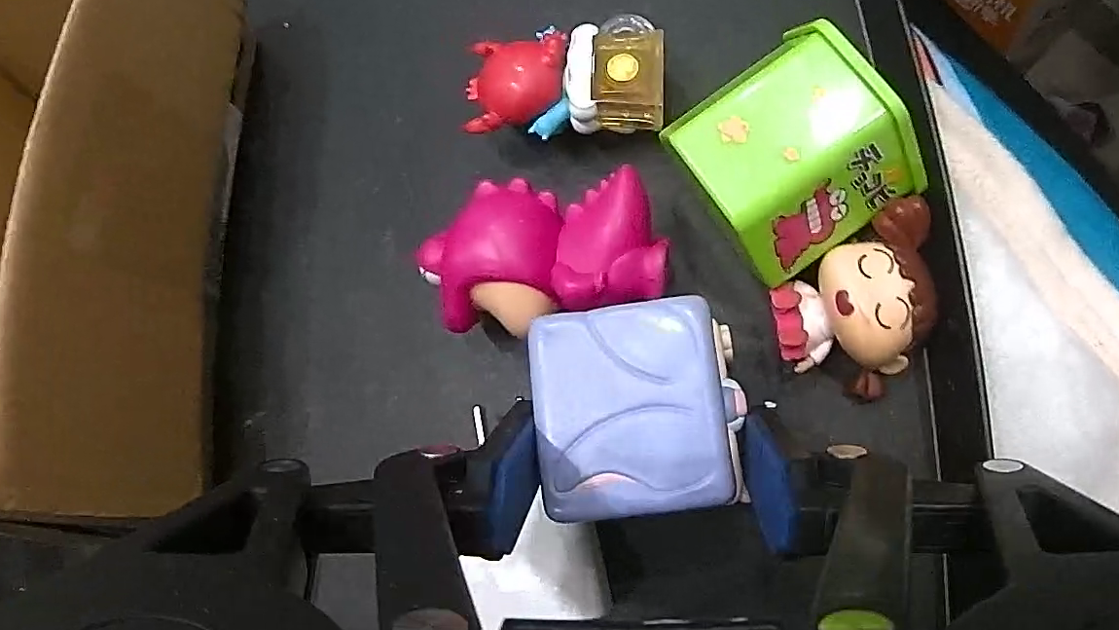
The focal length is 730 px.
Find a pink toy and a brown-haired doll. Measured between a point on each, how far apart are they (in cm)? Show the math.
Pink toy: pixel (518, 263), depth ~ 18.4 cm
Brown-haired doll: pixel (875, 298), depth ~ 16.9 cm
Offset in the image plane ~ 8.8 cm
Depth offset = 18.4 - 16.9 = 1.5 cm
Total distance = sqrt(offset in the image plane**2 + depth offset**2) = sqrt(8.8**2 + 1.5**2) = 8.9 cm
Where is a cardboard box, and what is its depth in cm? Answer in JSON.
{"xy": [48, 166], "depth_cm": 14.0}
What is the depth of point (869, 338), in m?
0.170
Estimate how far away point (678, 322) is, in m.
0.135
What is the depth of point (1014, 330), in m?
0.183
